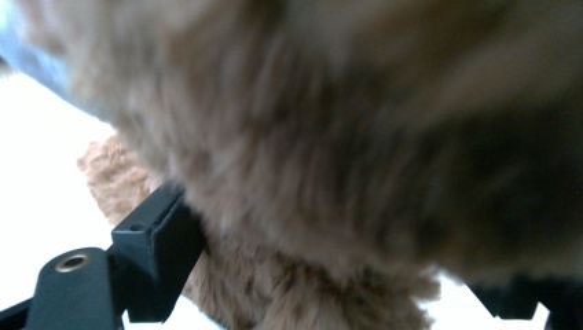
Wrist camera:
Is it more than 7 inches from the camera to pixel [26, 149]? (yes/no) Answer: yes
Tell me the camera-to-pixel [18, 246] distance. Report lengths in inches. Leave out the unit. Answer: 8.2
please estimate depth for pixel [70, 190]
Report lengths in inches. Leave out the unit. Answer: 9.5
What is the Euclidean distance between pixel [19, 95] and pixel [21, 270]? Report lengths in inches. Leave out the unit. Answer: 9.0
